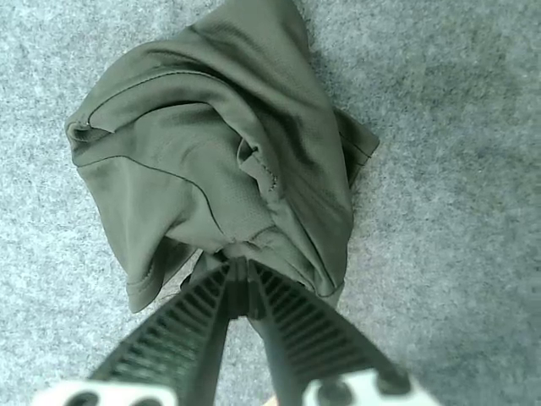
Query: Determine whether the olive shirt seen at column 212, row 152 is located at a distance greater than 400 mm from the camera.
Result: no
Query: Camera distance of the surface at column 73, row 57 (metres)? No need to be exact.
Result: 0.23 m
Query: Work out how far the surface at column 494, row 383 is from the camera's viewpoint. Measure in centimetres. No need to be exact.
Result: 24 cm
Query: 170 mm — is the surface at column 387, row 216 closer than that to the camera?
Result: no
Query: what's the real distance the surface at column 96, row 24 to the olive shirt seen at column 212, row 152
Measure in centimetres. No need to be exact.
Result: 12 cm
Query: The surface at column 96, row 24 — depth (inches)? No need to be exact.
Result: 9 in
